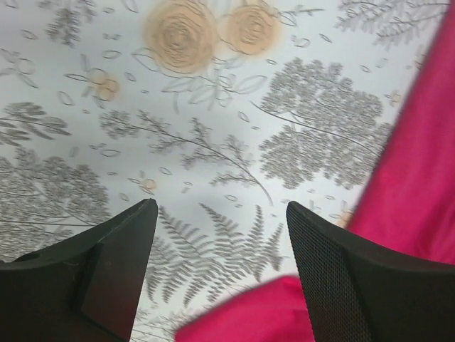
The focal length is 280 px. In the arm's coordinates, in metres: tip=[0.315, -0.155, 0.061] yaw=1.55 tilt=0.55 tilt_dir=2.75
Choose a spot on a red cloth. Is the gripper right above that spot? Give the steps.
Red cloth: at (405, 213)
Spot straight below the gripper: (205, 175)
Gap right in the picture ≈ 0.170 m
Gap up in the picture ≈ -0.044 m
Picture right, in the arm's axes = (cos(yaw), sin(yaw)) = (cos(1.55), sin(1.55)) = (0.021, 1.000)
Picture up, in the arm's axes = (-sin(yaw), cos(yaw)) = (-1.000, 0.021)
Move = gap right × picture right + gap up × picture up = 0.170 × (0.021, 1.000) + (-0.044) × (-1.000, 0.021) = (0.048, 0.169) m
Goal = tip + move = (0.315, -0.155) + (0.048, 0.169) = (0.363, 0.014) m
Distance to move = √(0.048² + 0.169²) = 0.176 m
Lined up (within 0.02 m)? 0.176 ≥ 0.02, so no
